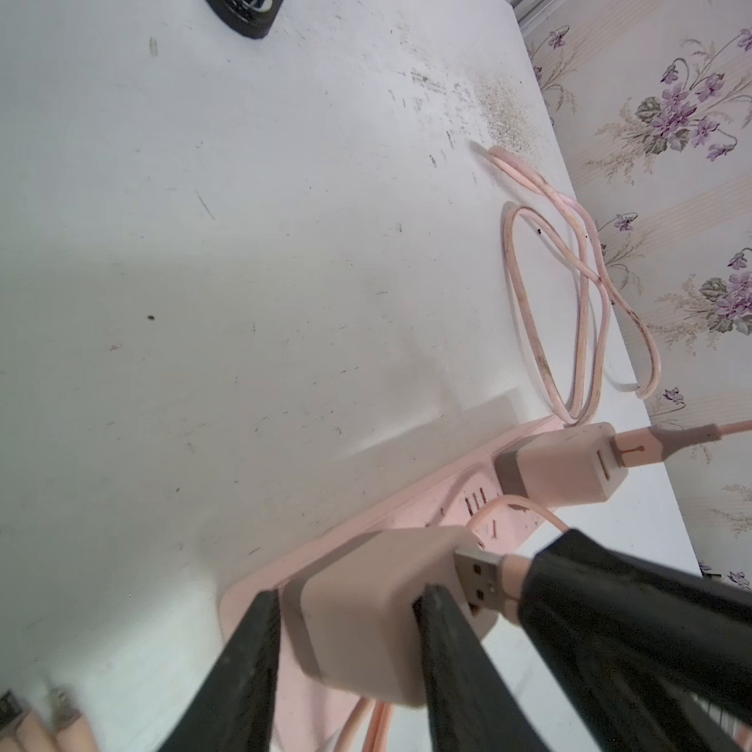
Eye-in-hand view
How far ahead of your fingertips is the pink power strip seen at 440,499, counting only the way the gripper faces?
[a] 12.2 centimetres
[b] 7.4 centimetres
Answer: b
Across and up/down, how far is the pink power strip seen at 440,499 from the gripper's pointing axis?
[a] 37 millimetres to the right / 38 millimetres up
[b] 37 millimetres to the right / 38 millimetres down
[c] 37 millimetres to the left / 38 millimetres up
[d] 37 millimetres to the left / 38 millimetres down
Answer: b
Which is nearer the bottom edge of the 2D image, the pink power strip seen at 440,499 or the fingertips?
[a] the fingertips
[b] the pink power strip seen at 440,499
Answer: a
